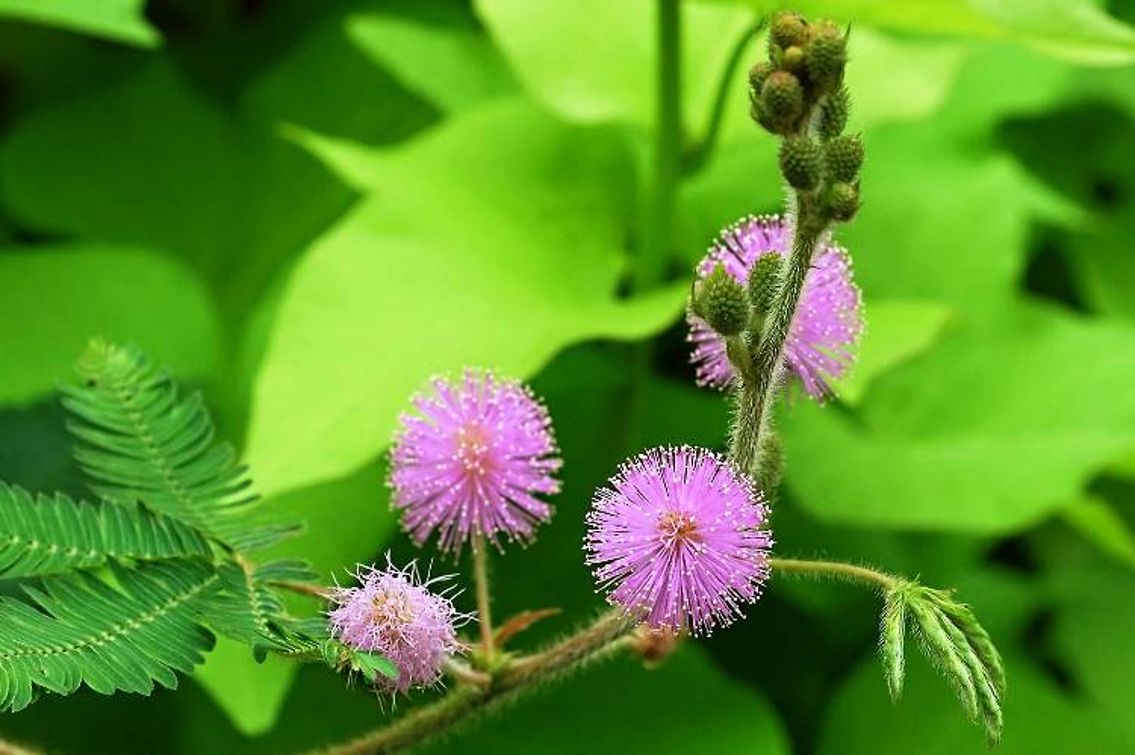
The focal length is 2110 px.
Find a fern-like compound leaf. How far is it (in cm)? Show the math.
Location: (161, 448)
Endpoints: (79, 369), (264, 545)
Span in pixels = sqrt((264 - 79)^2 + (545 - 369)^2) = 255 px
Actual span ≈ 3.1 cm
Distance from the camera = focal length * actual span / span in pixels = 2110 * 3.1 / 255 = 25.7 cm
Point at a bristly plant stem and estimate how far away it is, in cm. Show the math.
Location: (775, 341)
Endpoints: (739, 468), (811, 201)
Span in pixels = sqrt((811 - 739)^2 + (468 - 201)^2) = 277 px
Actual span ≈ 2.8 cm
Distance from the camera = focal length * actual span / span in pixels = 2110 * 2.8 / 277 = 21.3 cm
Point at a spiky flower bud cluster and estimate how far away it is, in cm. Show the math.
Location: (810, 112)
Endpoints: (786, 11), (834, 220)
Span in pixels = sqrt((834 - 786)^2 + (220 - 11)^2) = 214 px
Actual span ≈ 2.1 cm
Distance from the camera = focal length * actual span / span in pixels = 2110 * 2.1 / 214 = 20.7 cm
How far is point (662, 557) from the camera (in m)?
0.21
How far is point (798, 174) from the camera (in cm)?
20.6
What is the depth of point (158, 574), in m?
0.24
